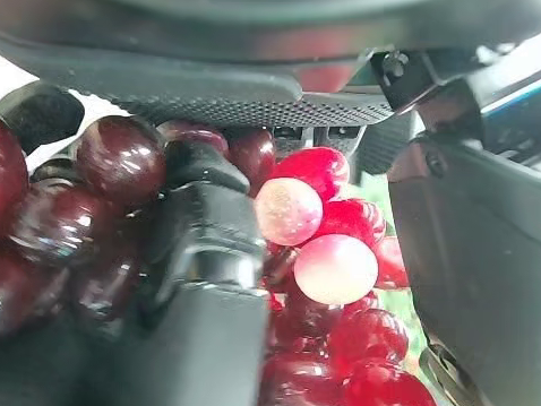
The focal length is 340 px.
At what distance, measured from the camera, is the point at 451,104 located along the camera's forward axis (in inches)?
2.22

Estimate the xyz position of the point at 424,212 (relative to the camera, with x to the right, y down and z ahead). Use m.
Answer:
(0.028, 0.002, 0.065)

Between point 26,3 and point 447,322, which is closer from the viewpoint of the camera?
point 26,3

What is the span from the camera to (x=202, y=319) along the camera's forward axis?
64mm

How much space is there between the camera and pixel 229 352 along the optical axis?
0.214 ft

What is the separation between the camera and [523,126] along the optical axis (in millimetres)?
52

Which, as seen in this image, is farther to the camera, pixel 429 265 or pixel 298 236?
pixel 298 236

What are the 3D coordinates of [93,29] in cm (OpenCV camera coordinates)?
(-2.1, -2.1, 4.3)

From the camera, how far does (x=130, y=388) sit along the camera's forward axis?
6.5cm

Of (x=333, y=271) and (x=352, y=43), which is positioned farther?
(x=333, y=271)

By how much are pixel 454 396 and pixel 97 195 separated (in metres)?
0.09

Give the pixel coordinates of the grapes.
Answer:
[332, 270]

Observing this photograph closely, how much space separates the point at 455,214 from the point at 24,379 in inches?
3.54

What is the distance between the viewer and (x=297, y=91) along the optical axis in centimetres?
5.4

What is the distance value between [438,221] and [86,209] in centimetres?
6.4

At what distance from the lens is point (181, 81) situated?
0.05m

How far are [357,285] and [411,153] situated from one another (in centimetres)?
3.8

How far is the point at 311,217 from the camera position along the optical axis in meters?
0.10
